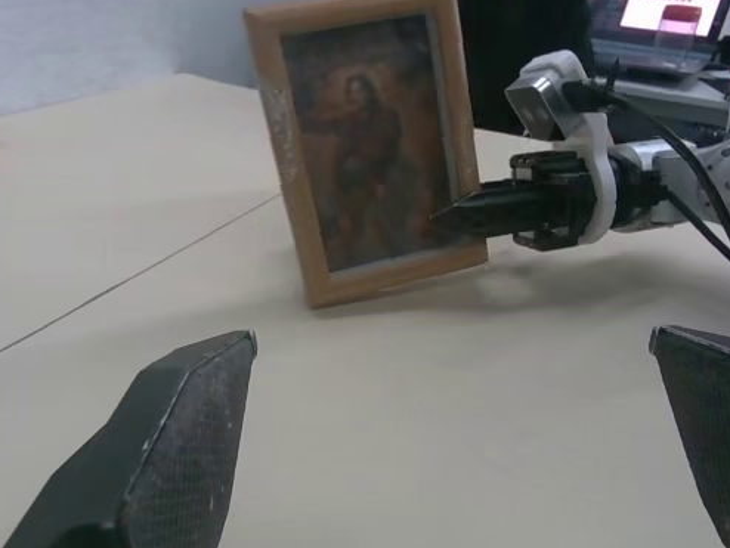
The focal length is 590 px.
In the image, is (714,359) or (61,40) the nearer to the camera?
(714,359)

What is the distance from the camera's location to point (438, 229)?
37.8cm

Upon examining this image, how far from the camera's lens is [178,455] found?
6.8 cm

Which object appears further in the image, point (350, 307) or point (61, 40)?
point (61, 40)

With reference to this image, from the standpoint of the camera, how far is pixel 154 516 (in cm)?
6.2

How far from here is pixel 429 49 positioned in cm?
35.4

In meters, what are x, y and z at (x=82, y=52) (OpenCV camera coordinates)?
(-0.357, -0.281, 0.762)

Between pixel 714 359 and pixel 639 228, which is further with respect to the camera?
pixel 639 228

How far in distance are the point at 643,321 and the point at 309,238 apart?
8.93 inches

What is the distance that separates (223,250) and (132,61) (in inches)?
20.60

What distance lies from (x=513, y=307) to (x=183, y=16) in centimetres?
71.5

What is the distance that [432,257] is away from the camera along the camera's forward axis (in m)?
0.381

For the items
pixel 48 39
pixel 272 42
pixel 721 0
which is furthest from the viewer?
pixel 721 0

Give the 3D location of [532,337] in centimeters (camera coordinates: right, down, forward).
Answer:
(10.5, 4.0, 35.9)

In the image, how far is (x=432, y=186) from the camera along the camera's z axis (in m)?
0.371

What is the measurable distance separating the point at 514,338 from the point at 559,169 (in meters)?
0.112

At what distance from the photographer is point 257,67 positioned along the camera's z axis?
33.6 centimetres

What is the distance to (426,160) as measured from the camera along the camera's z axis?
1.206ft

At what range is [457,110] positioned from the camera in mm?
364

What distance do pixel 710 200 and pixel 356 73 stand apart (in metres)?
0.233

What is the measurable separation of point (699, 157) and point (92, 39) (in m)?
0.727

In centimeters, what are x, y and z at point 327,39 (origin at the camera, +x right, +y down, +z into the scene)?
(-2.1, -13.4, 34.0)

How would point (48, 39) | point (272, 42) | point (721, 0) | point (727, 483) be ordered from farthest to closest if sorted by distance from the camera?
point (721, 0) > point (48, 39) > point (272, 42) > point (727, 483)
